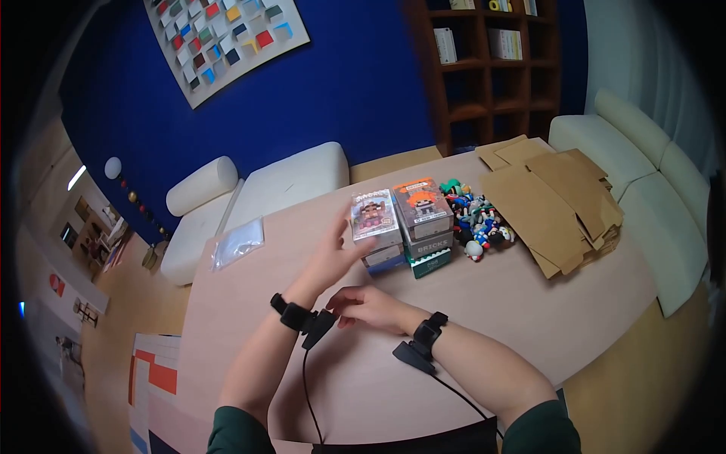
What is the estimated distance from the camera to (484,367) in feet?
0.817

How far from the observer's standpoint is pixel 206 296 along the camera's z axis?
57.5cm

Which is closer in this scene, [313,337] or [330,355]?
[313,337]

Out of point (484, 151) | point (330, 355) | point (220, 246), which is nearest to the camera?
point (330, 355)

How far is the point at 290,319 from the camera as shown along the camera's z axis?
301 mm

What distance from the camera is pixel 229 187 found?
1875mm

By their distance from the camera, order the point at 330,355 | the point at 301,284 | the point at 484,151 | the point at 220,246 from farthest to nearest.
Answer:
the point at 220,246
the point at 484,151
the point at 330,355
the point at 301,284

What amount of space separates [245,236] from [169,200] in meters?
2.075

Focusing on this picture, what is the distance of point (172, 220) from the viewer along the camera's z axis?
1.969 meters

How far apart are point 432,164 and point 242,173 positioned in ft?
6.485

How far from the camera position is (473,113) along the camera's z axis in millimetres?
1434

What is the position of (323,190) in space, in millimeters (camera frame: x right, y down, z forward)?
(-291, -244, 1431)

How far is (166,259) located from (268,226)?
1776 millimetres

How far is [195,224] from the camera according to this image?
1.620 meters

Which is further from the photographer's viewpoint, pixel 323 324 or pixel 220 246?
pixel 220 246

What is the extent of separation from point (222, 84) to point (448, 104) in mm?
1766

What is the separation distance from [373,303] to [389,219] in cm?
14.2

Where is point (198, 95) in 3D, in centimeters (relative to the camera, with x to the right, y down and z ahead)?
(-145.0, -113.5, 131.9)

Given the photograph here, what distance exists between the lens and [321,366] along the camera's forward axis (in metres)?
0.367

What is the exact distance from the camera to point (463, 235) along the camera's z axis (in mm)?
449

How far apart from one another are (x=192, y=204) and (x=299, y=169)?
1302 mm

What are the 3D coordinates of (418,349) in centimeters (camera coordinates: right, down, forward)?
(7.6, 18.9, 32.5)
